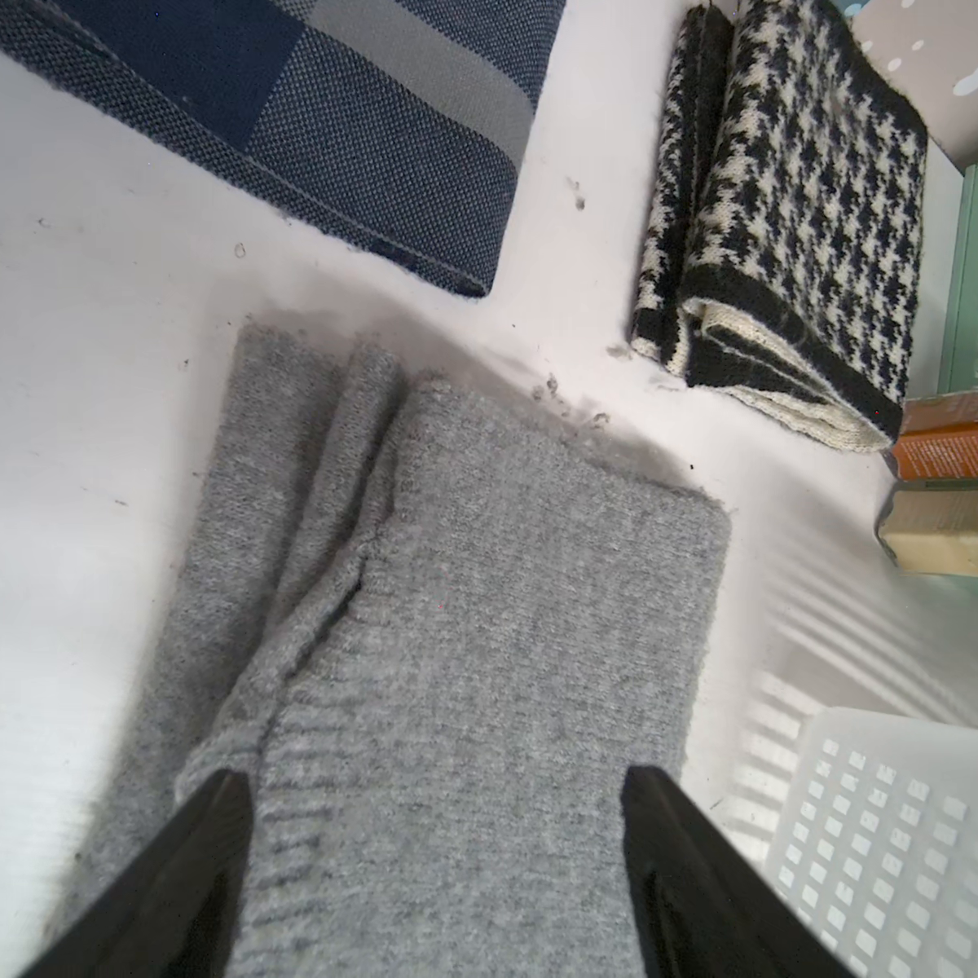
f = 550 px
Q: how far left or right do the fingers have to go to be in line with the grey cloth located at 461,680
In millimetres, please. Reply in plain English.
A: The off-center distance of the grey cloth located at 461,680 from the gripper centerline is 8 millimeters right.
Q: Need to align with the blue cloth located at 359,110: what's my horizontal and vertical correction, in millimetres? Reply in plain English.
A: Lining the jaws up with the blue cloth located at 359,110 requires a translation of 32 millimeters left and 112 millimeters up.
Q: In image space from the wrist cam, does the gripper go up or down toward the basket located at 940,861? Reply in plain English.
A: To line up on the basket located at 940,861, the camera view shows the gripper should go down.
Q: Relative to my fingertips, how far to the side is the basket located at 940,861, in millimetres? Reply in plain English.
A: The arm's lateral step to align the jaws with the basket located at 940,861 is 207 millimeters right.
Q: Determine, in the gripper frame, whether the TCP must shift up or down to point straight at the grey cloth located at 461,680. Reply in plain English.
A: In gripper coordinates, the vertical direction toward the grey cloth located at 461,680 is down.
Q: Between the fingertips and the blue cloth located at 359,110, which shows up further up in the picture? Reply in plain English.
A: The blue cloth located at 359,110 is further up in the picture.
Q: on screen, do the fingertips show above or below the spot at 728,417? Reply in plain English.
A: In the photo, the fingertips are below the spot at 728,417.
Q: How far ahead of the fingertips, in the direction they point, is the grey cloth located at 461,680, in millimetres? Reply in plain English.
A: Projected onto the approach axis, the distance from the fingertips to the grey cloth located at 461,680 comes to 81 millimeters.
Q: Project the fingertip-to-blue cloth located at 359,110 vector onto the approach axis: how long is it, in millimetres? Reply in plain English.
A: For the fingertips to be even with the blue cloth located at 359,110, the arm must advance 196 millimeters.
